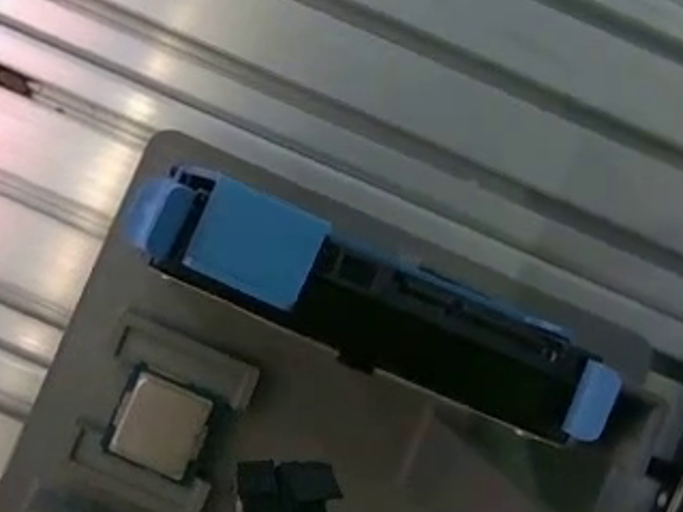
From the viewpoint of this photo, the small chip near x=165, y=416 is 0.32 m away.
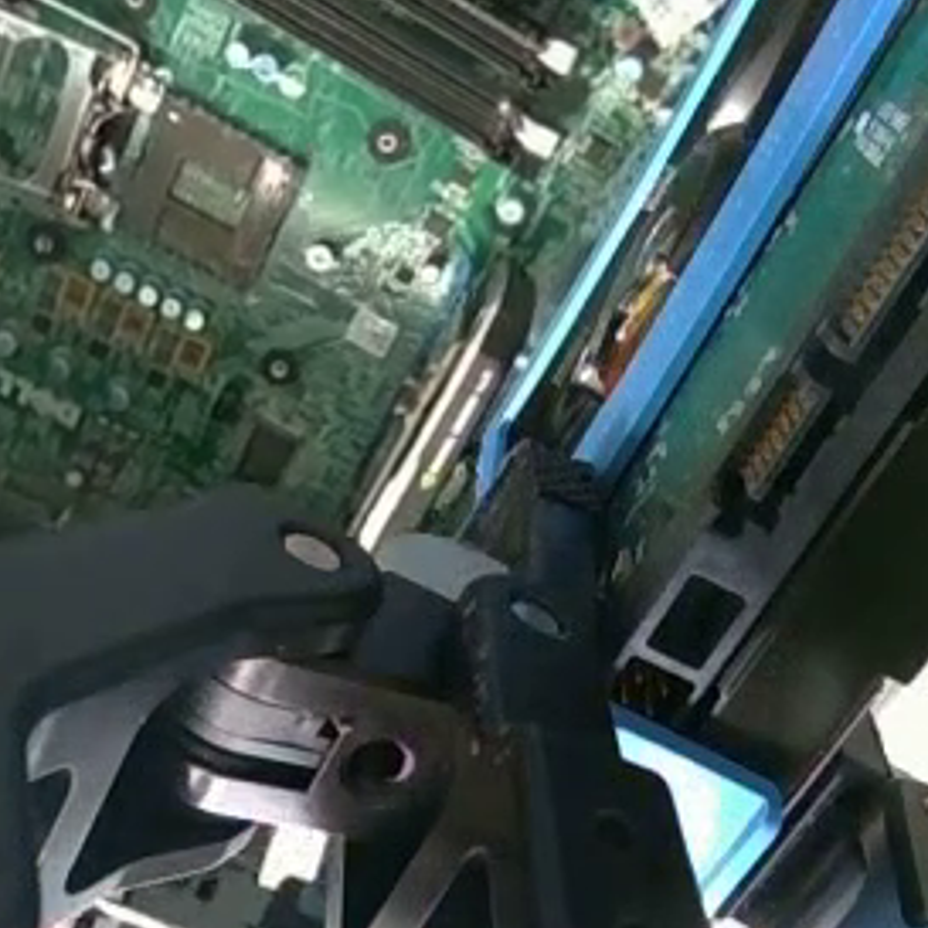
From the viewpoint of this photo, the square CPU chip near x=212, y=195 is 0.38 m away.
